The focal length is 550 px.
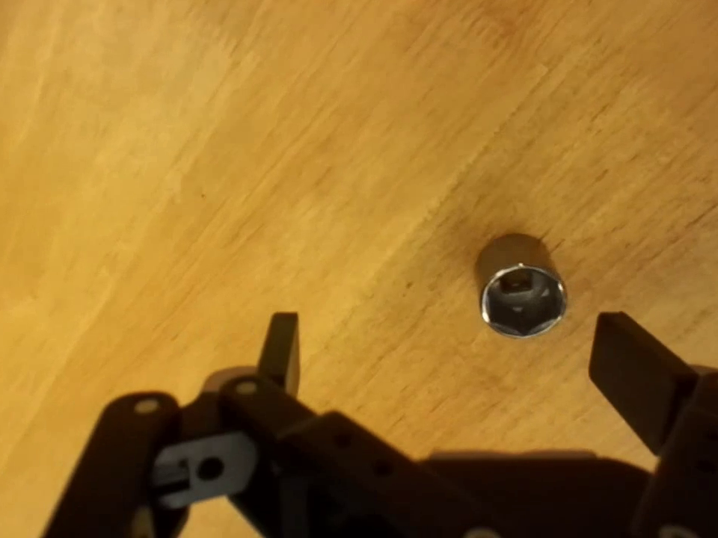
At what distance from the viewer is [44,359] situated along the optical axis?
250 millimetres

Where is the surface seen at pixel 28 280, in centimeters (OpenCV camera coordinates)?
(-14.2, 0.5, 23.3)

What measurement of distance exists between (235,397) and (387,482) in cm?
4.1

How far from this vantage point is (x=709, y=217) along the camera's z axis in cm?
18.3

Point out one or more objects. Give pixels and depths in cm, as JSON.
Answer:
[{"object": "bench", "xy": [95, 187], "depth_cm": 21.1}]

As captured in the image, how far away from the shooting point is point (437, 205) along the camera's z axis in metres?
0.194

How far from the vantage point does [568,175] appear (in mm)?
184

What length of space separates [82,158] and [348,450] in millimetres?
174

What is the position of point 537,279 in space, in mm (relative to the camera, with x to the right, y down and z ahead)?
(60, 3, 186)

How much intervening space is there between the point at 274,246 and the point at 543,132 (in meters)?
0.104

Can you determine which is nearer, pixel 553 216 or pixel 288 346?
pixel 288 346

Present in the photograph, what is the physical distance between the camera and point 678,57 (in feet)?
0.545

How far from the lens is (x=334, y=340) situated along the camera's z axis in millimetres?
223

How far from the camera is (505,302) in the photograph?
0.188 m

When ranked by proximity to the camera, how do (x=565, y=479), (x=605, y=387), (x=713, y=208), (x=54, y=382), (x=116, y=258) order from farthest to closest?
(x=54, y=382)
(x=116, y=258)
(x=713, y=208)
(x=605, y=387)
(x=565, y=479)

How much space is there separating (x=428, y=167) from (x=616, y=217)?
0.066 m

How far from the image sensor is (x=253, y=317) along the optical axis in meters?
0.224

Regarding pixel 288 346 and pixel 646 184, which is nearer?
pixel 288 346
